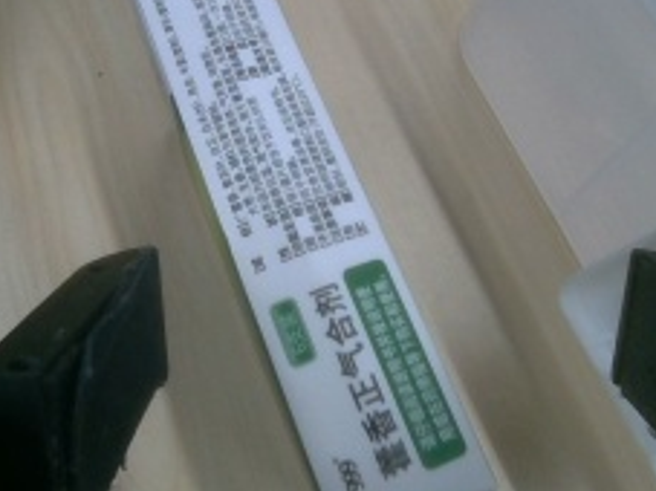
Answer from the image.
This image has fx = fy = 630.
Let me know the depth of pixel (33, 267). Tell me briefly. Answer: Depth: 206 millimetres.
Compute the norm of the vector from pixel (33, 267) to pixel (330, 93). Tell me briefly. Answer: 120 millimetres
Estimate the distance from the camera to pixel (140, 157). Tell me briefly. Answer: Around 221 millimetres.
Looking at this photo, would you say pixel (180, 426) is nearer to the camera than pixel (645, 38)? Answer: no
